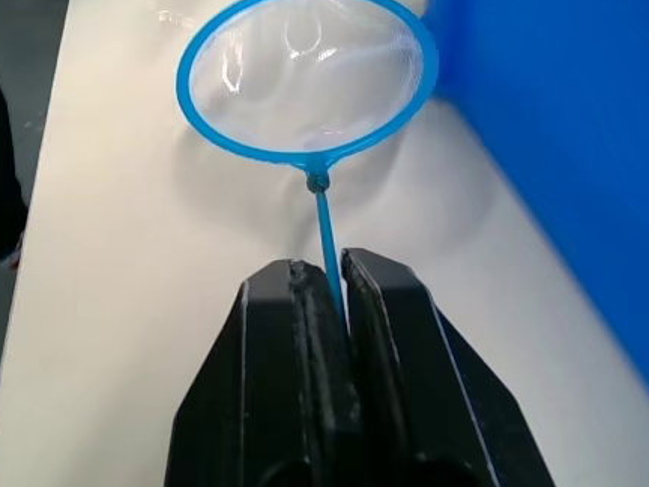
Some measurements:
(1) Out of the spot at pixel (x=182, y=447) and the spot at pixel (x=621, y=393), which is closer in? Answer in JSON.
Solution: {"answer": "spot at pixel (x=182, y=447)"}
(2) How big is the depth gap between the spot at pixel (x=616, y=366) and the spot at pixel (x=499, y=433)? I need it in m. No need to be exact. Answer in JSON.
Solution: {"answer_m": 0.09}
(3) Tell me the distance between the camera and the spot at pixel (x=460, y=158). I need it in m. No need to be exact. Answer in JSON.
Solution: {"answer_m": 0.20}
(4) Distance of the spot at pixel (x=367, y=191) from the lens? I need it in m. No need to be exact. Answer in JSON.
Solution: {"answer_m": 0.19}
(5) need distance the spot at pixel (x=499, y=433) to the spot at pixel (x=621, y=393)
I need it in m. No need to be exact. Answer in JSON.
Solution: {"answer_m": 0.10}
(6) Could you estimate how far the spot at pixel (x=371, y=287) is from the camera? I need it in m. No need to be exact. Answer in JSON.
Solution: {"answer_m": 0.08}
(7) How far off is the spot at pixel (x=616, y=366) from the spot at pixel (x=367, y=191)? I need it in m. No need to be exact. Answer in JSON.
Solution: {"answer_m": 0.09}
